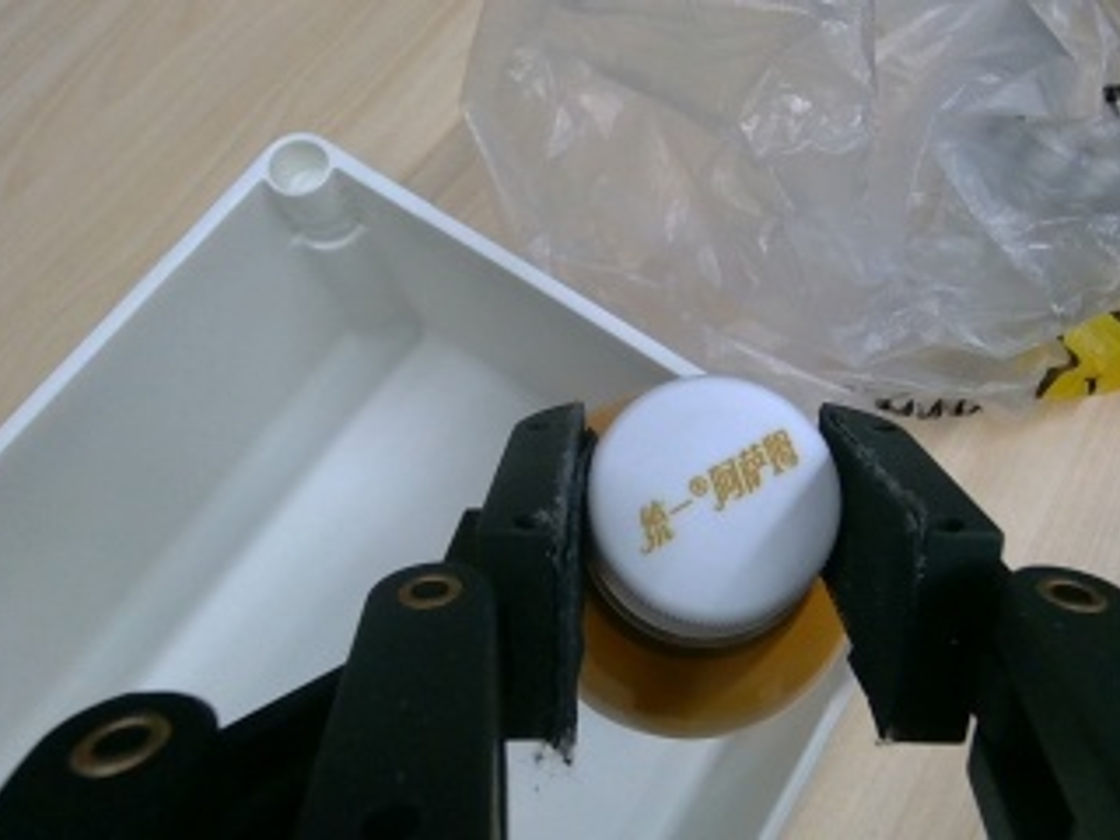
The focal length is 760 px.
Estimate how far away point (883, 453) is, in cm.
9.0
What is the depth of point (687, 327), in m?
0.23
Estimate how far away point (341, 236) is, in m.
0.22
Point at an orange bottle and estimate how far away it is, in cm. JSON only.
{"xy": [712, 509], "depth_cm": 9.1}
